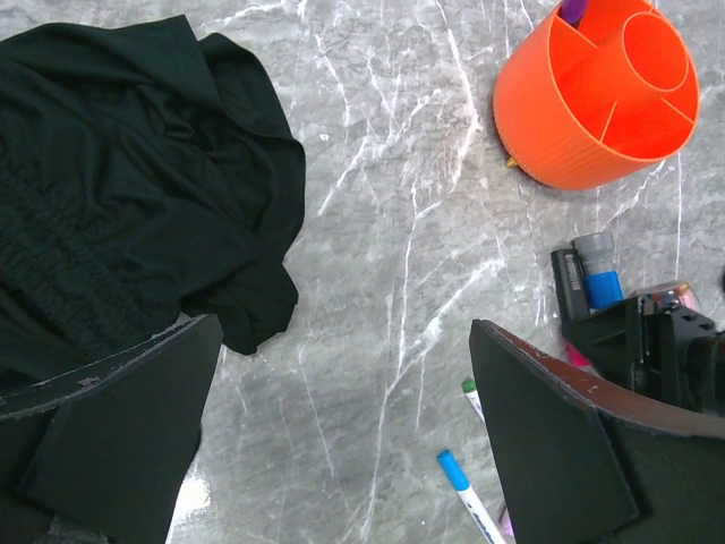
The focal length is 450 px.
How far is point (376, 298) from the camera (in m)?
0.354
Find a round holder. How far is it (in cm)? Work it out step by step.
Position in the image: (597, 99)
Opposite edges: (574, 28), (620, 176)
Span in pixels = sqrt((620 - 574)^2 + (176 - 28)^2) = 155 px
Actual span: about 11.8 cm
Depth = focal length * actual span / span in pixels = 450 * 11.8 / 155 = 34.3 cm
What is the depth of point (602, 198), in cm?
43.8
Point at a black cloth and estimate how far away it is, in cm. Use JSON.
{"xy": [152, 159], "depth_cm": 27.4}
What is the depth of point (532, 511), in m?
0.096
